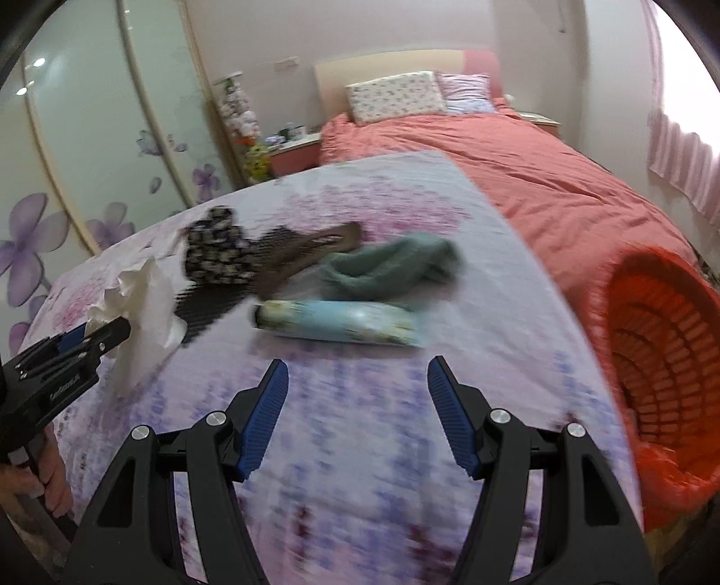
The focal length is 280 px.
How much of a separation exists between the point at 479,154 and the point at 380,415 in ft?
4.082

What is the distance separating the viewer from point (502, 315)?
0.166 metres

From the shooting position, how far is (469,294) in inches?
7.29

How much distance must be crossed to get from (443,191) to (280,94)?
214.6cm

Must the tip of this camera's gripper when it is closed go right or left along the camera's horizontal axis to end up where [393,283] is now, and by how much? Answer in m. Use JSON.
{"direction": "right", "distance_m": 0.021}

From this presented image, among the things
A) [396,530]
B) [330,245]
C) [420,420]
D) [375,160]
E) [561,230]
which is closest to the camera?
[396,530]

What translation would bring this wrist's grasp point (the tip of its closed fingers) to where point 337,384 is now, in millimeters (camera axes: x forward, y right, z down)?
(29, -15, 17)

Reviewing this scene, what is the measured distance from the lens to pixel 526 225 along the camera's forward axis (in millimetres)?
615

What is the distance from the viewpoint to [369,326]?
0.555 feet

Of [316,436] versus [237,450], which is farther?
[316,436]

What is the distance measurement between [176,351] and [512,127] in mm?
1925

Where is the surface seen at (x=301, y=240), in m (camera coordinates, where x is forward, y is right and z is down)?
(0.226, -0.050, -0.045)

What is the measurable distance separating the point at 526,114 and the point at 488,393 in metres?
2.679

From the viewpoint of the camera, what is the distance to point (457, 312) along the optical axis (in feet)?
0.579

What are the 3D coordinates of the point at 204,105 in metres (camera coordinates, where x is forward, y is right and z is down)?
(1.527, -1.211, -1.466)

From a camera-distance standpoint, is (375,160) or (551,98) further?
(551,98)

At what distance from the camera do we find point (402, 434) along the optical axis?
130mm

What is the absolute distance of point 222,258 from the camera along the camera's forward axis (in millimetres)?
217

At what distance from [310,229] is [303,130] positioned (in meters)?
1.980

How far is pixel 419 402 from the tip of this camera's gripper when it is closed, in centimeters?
4.0

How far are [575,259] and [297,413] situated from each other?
2.185 ft

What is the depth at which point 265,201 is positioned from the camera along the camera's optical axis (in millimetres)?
369

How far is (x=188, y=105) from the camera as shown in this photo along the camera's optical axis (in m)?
1.331

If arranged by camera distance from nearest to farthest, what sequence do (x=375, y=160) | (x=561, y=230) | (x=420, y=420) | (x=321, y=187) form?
(x=420, y=420)
(x=321, y=187)
(x=375, y=160)
(x=561, y=230)

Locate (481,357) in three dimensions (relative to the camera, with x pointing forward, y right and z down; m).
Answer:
(0.150, 0.071, 0.038)

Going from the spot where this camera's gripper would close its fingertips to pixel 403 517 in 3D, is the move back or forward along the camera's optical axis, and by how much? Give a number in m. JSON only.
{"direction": "back", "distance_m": 0.030}

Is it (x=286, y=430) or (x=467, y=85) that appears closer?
(x=286, y=430)
